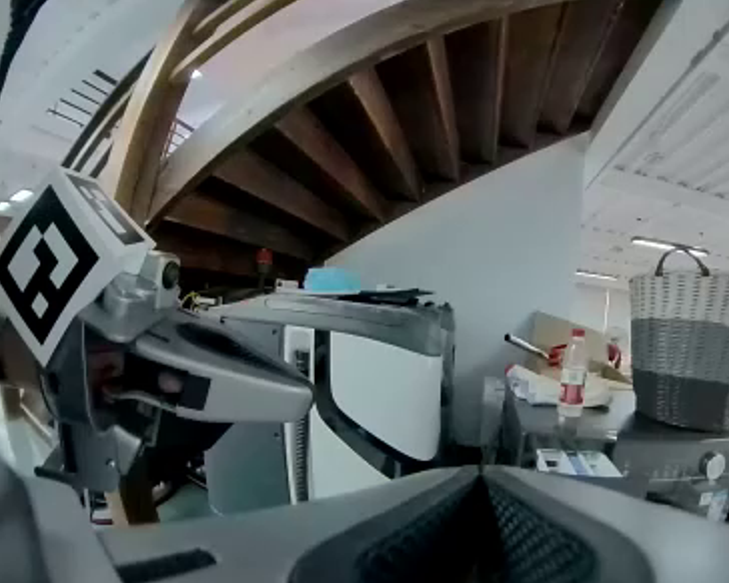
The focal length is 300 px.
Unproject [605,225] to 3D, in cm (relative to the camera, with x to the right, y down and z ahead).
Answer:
(335.9, -107.6, 336.9)

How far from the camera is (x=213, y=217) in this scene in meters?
1.396

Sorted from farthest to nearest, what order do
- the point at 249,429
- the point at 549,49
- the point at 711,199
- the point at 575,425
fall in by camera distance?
the point at 711,199 → the point at 549,49 → the point at 249,429 → the point at 575,425

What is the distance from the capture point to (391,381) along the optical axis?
0.704 meters

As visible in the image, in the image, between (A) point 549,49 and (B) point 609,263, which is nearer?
(A) point 549,49

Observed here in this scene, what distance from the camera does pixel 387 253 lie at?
6.872 feet

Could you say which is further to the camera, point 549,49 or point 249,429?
point 549,49

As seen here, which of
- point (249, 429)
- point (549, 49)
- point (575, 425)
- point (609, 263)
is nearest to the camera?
point (575, 425)

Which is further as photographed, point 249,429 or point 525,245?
point 525,245

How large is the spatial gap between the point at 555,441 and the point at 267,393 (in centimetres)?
60.2

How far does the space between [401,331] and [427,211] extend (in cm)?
146.9

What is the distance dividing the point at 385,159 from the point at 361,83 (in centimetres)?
54.4

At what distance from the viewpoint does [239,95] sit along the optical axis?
101.3cm

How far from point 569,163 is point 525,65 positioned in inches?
38.96

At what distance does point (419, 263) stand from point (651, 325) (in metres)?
1.555

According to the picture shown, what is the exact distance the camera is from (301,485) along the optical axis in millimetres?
706

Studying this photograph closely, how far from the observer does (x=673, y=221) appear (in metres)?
2.389

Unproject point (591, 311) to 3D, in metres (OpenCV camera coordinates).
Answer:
(3.878, 0.290, 4.195)

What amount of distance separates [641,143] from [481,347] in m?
2.149

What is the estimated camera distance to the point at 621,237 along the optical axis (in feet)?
11.511

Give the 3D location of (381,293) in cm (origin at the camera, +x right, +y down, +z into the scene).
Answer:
(4.6, 0.5, 86.0)

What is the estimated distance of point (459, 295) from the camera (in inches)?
76.38

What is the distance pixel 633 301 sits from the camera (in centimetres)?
63.3
